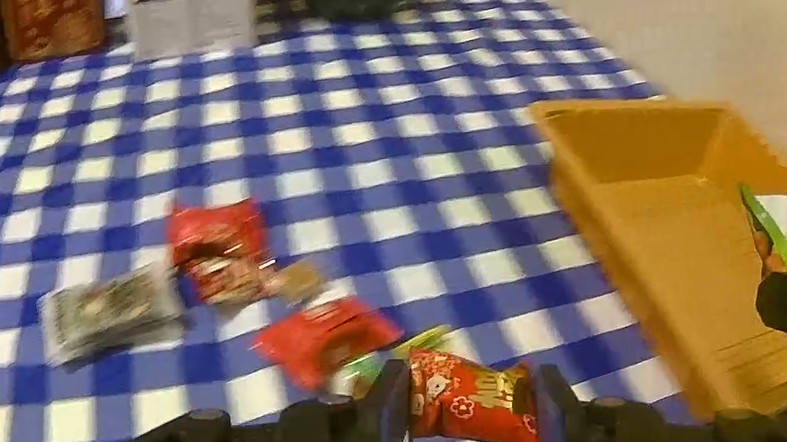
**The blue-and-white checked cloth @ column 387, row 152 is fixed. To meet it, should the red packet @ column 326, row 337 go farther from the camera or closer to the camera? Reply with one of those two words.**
Farther

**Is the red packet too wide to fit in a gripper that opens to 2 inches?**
No

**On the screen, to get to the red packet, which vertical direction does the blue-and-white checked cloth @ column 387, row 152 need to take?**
Down

